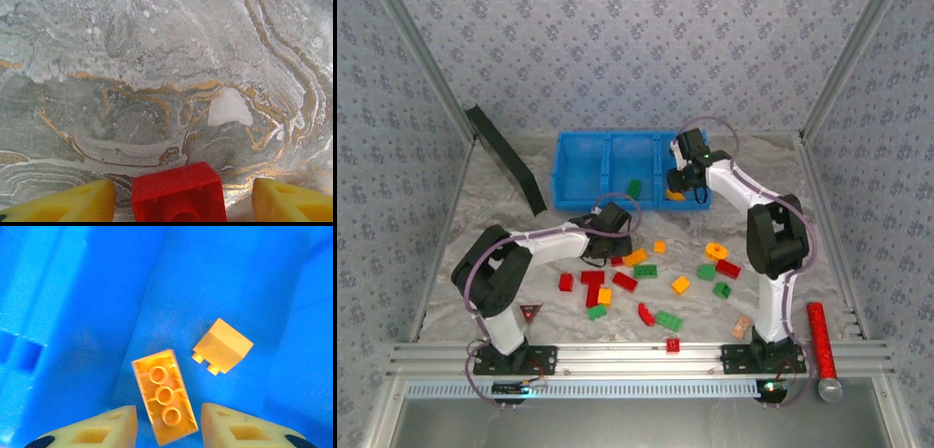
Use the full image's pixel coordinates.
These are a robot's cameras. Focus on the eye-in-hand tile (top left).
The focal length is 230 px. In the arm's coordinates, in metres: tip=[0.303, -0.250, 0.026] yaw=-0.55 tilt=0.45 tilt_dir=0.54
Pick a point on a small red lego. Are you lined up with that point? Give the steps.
Small red lego: at (179, 207)
Going straight down, the gripper lands at: (182, 192)
Offset right in the picture ≈ -0.003 m
Offset up in the picture ≈ -0.001 m
Picture right, in the arm's axes = (cos(yaw), sin(yaw)) = (cos(-0.55), sin(-0.55)) = (0.853, -0.523)
Picture up, in the arm's axes = (-sin(yaw), cos(yaw)) = (0.523, 0.853)
Move = offset right · picture right + offset up · picture up = -0.003 · (0.853, -0.523) + (-0.001) · (0.523, 0.853) = (-0.003, 0.001) m
New position = tip + move = (0.303, -0.250) + (-0.003, 0.001) = (0.300, -0.249) m
Length of the move = √((-0.003)² + 0.001²) = 0.003 m
Lined up (within 0.02 m)? 0.003 < 0.02, so yes
